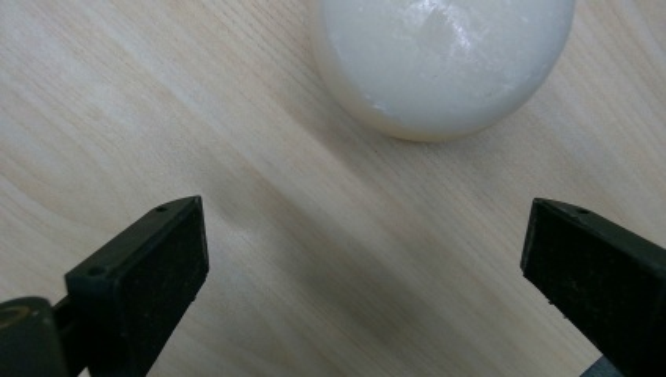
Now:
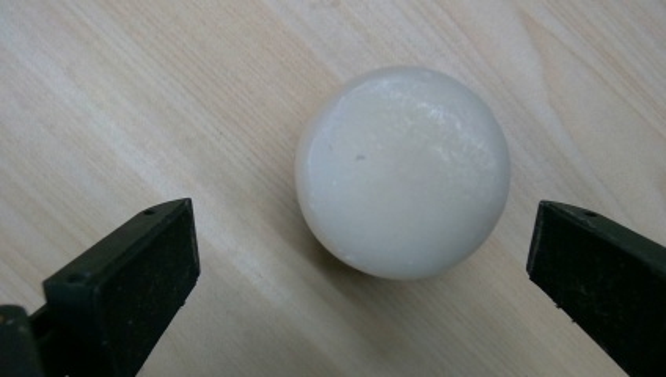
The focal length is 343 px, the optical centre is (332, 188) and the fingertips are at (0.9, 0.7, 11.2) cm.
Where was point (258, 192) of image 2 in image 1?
[263, 65]
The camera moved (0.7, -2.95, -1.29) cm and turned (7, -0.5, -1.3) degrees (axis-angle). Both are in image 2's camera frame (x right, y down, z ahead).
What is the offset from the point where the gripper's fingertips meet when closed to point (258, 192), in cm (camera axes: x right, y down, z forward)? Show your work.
In image 1: (263, 65)
Lens distortion: small
Without the rotation = (263, 65) rotated by (-7, 0.5, 1.3) degrees = (271, 109)
Shift in y = 109 - 192 = -83 px
Pixels from centre = 109 - 188 = -79 px
Depth = (focal length · move down - pixels from centre · move ahead) / shift = (343 · (-2.95) - (-79) · (-1.29)) / (-83) = (-1011.85 - 101.91) / (-83) = -1113.76 / (-83) = 13.4 cm
Right of the camera = (x - centre x) · depth / focal length = (258 - 332) · 13.4 / 343 = -2.9 cm
Down from the camera = (y - centre y) · depth / focal length = (192 - 188) · 13.4 / 343 = 0.2 cm
From the fingertips = (right, down, depth) - fingertips = (-2.9, 0.2, 13.4) - (0.9, 0.7, 11.2) = (-3.8, -0.5, 2.2) cm
Would closing now pinch that exact spot? no
